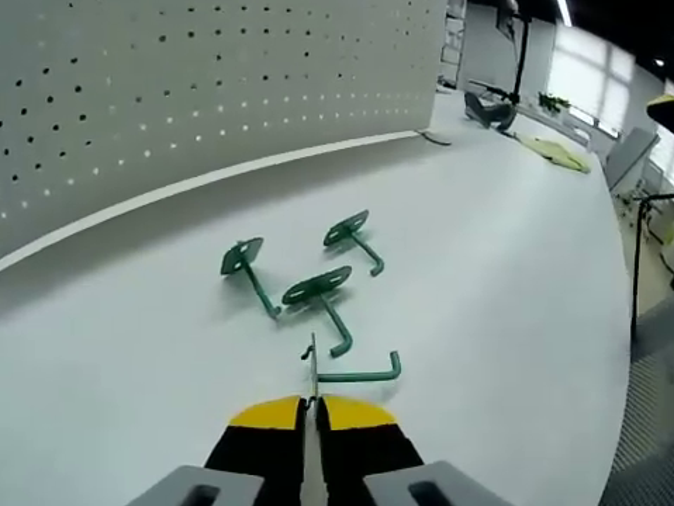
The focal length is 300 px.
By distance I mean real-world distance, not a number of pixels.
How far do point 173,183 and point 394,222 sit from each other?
21.2 cm

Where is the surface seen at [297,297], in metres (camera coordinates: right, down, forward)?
(-0.022, 0.025, 0.165)

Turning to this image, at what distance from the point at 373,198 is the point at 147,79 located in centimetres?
23.7

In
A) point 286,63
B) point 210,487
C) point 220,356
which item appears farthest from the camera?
point 286,63

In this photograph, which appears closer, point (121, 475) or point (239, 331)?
point (121, 475)

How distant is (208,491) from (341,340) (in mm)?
115

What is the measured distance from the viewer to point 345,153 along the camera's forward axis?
1.220ft

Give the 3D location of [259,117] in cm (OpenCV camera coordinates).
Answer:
(-7.8, -14.3, 28.1)

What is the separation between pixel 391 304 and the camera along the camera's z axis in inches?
7.15

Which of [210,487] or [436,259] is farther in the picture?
[436,259]

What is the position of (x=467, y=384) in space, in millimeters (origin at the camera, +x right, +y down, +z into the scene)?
(73, 71, 140)

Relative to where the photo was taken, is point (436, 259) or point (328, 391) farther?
point (436, 259)

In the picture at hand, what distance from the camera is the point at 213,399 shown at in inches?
4.70

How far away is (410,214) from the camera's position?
26.9cm

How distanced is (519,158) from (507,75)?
4753mm

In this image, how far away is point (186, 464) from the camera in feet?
0.30

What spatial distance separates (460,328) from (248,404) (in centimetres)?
13.1

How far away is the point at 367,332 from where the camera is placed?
0.16m

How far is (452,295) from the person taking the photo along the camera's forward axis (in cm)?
19.3

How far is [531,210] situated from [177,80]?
0.42 m

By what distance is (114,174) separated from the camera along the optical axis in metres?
0.20

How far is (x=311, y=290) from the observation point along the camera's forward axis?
16.7 cm

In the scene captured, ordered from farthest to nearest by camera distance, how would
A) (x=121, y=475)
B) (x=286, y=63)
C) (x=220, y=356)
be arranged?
(x=286, y=63) > (x=220, y=356) > (x=121, y=475)
